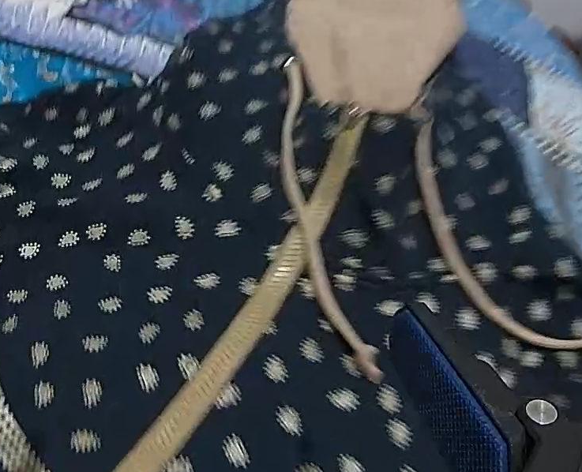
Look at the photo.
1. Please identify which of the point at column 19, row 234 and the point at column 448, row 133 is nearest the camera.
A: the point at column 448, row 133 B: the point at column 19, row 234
B
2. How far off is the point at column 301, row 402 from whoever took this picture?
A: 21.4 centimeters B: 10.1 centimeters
A
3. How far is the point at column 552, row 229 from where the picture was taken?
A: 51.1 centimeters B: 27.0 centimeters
B
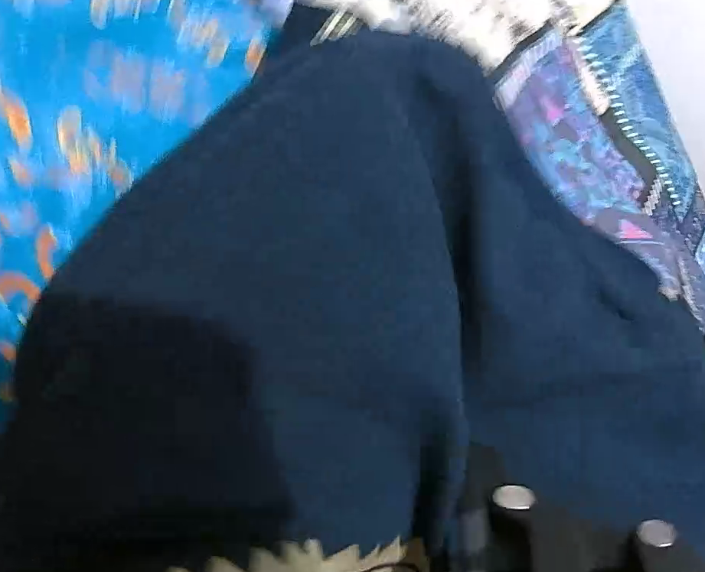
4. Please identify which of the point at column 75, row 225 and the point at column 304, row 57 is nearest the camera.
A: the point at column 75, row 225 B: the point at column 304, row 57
A
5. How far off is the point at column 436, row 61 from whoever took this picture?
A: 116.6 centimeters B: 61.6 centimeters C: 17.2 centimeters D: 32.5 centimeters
C
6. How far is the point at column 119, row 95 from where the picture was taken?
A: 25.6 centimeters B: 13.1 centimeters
B
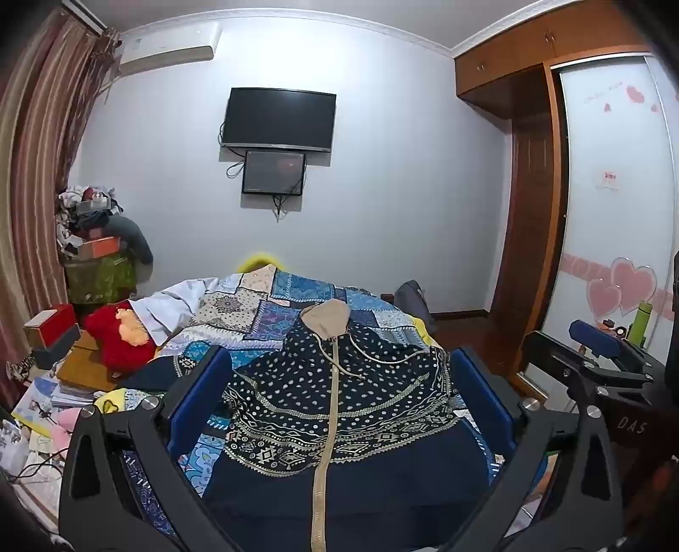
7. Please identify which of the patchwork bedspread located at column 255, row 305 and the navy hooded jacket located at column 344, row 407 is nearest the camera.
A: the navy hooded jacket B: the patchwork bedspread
A
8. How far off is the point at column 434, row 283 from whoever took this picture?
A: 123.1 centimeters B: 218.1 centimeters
B
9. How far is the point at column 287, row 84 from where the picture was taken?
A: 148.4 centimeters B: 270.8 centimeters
A
